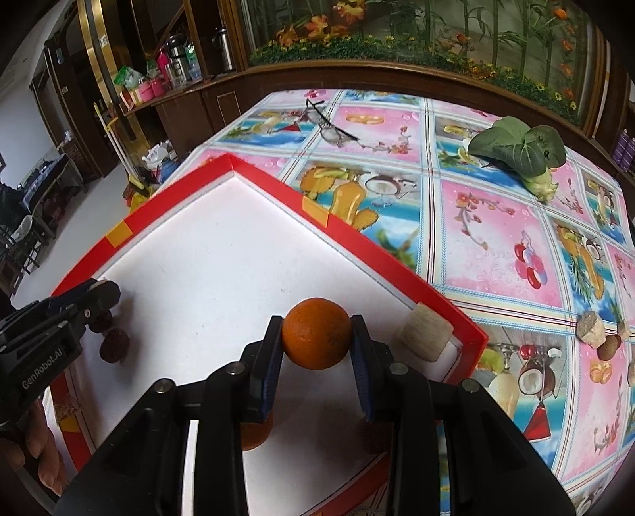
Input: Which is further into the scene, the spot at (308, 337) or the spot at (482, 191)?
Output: the spot at (482, 191)
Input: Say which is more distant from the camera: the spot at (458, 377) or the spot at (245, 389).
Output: the spot at (458, 377)
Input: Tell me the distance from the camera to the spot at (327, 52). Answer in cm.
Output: about 75.0 centimetres
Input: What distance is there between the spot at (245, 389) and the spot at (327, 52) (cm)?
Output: about 115.1 centimetres
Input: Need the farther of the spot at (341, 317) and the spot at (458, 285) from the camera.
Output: the spot at (458, 285)
